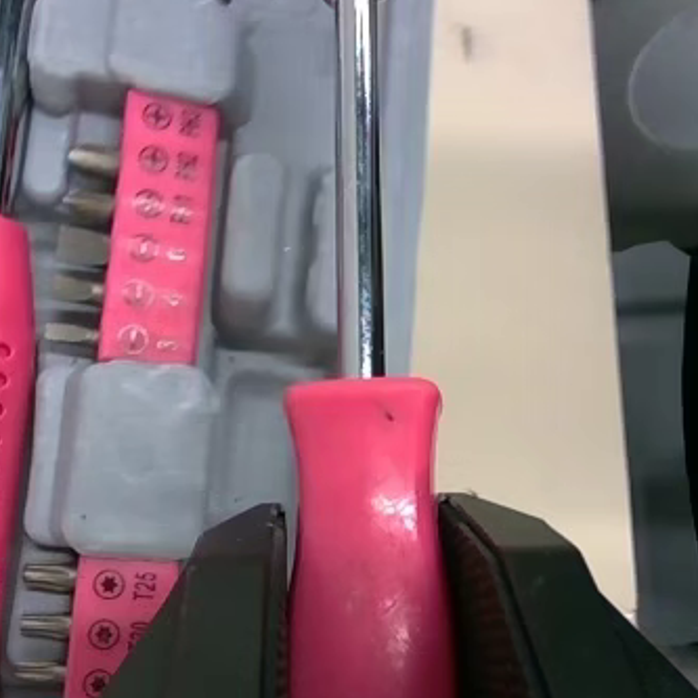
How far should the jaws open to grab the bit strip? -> 1.6 centimeters
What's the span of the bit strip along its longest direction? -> 4.5 centimeters
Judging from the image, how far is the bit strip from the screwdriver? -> 6.7 centimeters
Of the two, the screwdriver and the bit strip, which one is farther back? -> the bit strip
